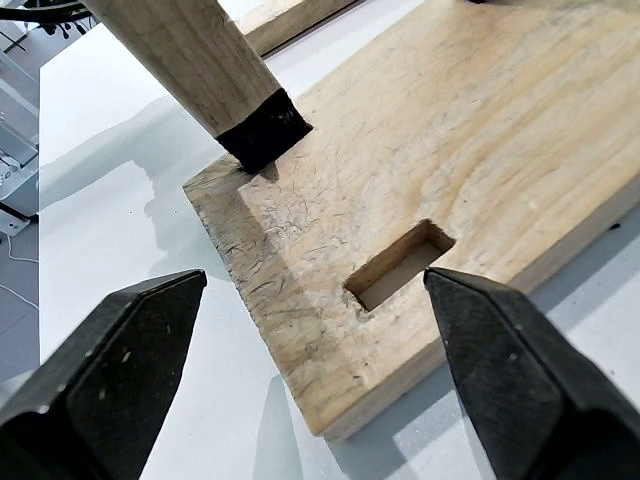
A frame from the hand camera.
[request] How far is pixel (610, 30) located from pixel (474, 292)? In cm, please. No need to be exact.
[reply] approx. 14 cm
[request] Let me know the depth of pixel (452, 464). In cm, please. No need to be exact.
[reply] approx. 9 cm
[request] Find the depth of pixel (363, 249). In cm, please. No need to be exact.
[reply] approx. 11 cm
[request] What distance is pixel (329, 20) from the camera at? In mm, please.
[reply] approx. 241 mm
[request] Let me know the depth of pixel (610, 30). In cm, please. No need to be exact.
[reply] approx. 12 cm
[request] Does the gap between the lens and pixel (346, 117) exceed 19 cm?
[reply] no
